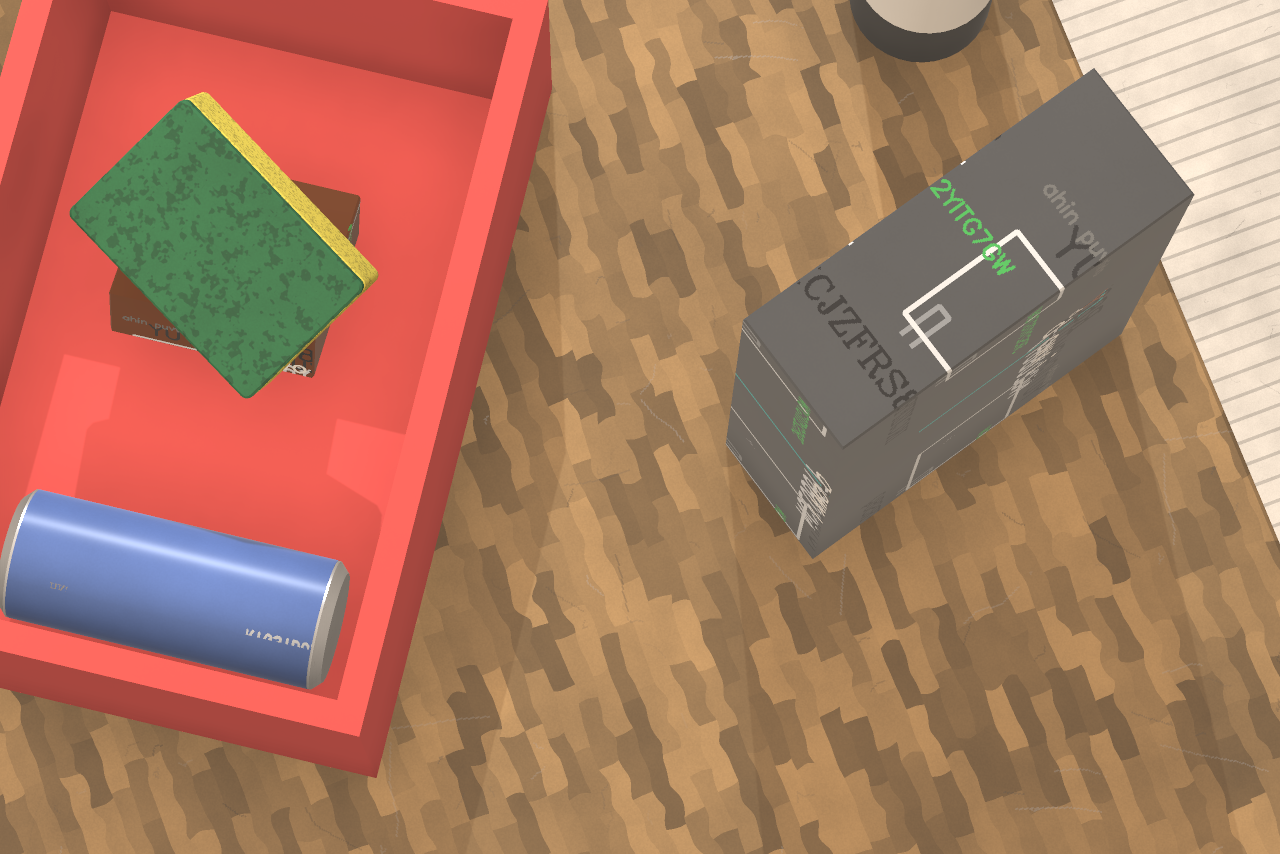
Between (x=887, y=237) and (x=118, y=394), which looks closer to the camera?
(x=887, y=237)

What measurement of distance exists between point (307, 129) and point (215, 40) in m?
0.055

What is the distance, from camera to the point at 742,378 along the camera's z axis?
5.081ft

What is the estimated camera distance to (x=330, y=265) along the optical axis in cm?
159.0

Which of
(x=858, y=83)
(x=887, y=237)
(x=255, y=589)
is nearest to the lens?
(x=887, y=237)

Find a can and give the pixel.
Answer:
(173,588)

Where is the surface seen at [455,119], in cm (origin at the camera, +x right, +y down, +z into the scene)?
(-7.7, -12.9, 170.8)

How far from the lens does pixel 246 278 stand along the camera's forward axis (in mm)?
1594

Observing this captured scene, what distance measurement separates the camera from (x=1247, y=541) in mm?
1675

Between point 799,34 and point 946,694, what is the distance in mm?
287

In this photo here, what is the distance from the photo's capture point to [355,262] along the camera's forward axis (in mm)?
1608

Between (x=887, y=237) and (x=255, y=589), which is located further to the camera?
(x=255, y=589)

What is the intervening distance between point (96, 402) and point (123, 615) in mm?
109

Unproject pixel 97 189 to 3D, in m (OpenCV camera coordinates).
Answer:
(-0.212, -0.093, 1.595)

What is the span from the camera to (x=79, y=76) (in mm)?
1683

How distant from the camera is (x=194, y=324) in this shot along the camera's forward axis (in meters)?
1.600

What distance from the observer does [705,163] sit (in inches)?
67.23

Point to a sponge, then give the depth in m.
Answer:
[223,243], 1.593 m

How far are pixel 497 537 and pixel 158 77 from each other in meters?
0.243
